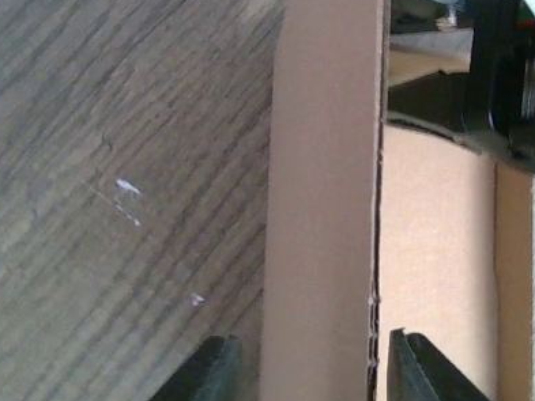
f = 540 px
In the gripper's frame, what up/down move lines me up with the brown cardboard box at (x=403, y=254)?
Down: 8.6 centimeters
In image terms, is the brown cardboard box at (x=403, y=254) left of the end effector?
Nope
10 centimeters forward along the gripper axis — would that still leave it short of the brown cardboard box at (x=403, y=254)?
Yep
